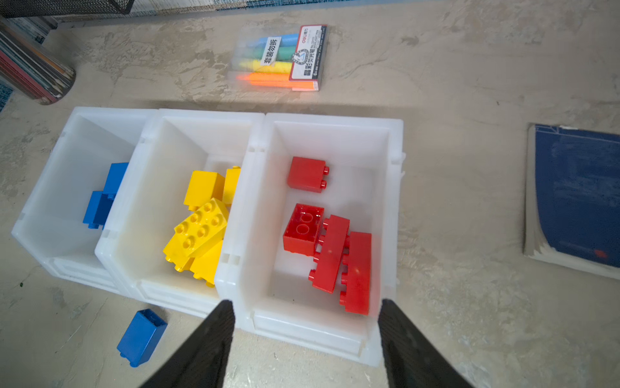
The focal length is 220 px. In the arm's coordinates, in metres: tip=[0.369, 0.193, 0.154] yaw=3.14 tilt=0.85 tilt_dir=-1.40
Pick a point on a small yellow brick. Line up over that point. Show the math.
Small yellow brick: pixel (205, 188)
Spot straight below the gripper: (330, 294)
Offset right in the image ≈ -0.132 m
Offset up in the image ≈ 0.104 m
Image right, in the arm's axes = (cos(yaw), sin(yaw)) = (cos(3.14), sin(3.14)) = (-1.000, 0.002)
Image up, in the arm's axes = (-sin(yaw), cos(yaw)) = (-0.002, -1.000)
Move = offset right · image right + offset up · image up = -0.132 · (-1.000, 0.002) + 0.104 · (-0.002, -1.000) = (0.132, -0.104) m
Goal = tip + move = (0.369, 0.193) + (0.132, -0.104) = (0.501, 0.089) m
Length of the move = √(0.132² + (-0.104)²) = 0.168 m
Lined up before the move (within 0.02 m)? 0.168 ≥ 0.02, so no
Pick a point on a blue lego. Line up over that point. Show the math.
Blue lego: pixel (100, 204)
Spot straight below the gripper: (330, 294)
Offset right in the image ≈ -0.276 m
Offset up in the image ≈ 0.097 m
Image right, in the arm's axes = (cos(yaw), sin(yaw)) = (cos(3.14), sin(3.14)) = (-1.000, 0.002)
Image up, in the arm's axes = (-sin(yaw), cos(yaw)) = (-0.002, -1.000)
Move = offset right · image right + offset up · image up = -0.276 · (-1.000, 0.002) + 0.097 · (-0.002, -1.000) = (0.276, -0.098) m
Goal = tip + move = (0.369, 0.193) + (0.276, -0.098) = (0.645, 0.095) m
Length of the move = √(0.276² + (-0.098)²) = 0.293 m
Lined up before the move (within 0.02 m)? 0.293 ≥ 0.02, so no
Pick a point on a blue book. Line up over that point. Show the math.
Blue book: pixel (556, 155)
Spot straight below the gripper: (330, 294)
Offset right in the image ≈ 0.226 m
Offset up in the image ≈ 0.118 m
Image right, in the arm's axes = (cos(yaw), sin(yaw)) = (cos(3.14), sin(3.14)) = (-1.000, 0.002)
Image up, in the arm's axes = (-sin(yaw), cos(yaw)) = (-0.002, -1.000)
Move = offset right · image right + offset up · image up = 0.226 · (-1.000, 0.002) + 0.118 · (-0.002, -1.000) = (-0.226, -0.118) m
Goal = tip + move = (0.369, 0.193) + (-0.226, -0.118) = (0.143, 0.075) m
Length of the move = √((-0.226)² + (-0.118)²) = 0.255 m
Lined up before the move (within 0.02 m)? 0.255 ≥ 0.02, so no
